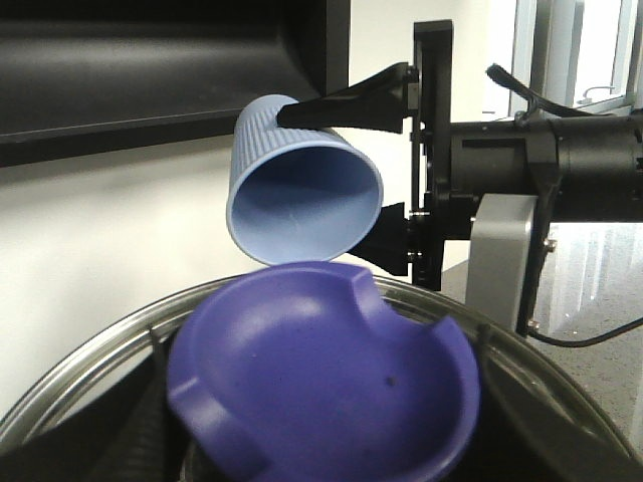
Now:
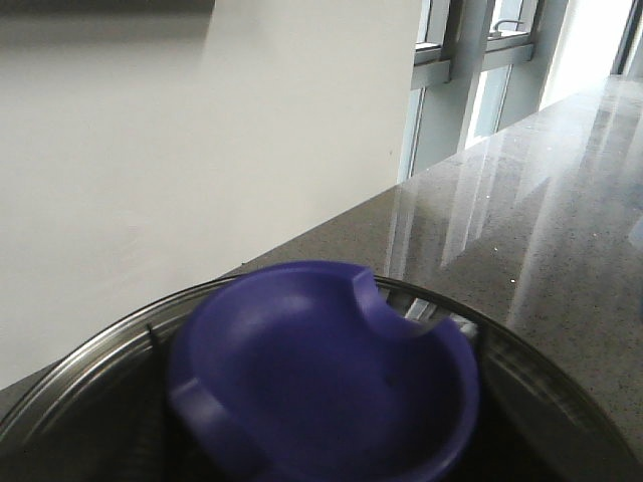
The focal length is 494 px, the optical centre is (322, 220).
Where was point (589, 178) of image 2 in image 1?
out of view
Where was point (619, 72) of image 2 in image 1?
out of view
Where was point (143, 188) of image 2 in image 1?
[254, 268]
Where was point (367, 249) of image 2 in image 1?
hidden
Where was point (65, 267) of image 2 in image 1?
hidden
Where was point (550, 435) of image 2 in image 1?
on the gripper
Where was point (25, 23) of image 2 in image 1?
[182, 163]
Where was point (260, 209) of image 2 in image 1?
hidden
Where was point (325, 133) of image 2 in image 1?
hidden
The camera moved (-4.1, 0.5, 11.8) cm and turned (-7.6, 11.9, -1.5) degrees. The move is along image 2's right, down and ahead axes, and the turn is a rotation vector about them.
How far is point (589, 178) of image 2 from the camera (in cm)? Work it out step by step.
Match in image 1: out of view, so can't triangulate
Estimated depth ≈ 91.8 cm
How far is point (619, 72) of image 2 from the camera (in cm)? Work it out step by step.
Match in image 1: out of view, so can't triangulate
Estimated depth ≈ 202.0 cm
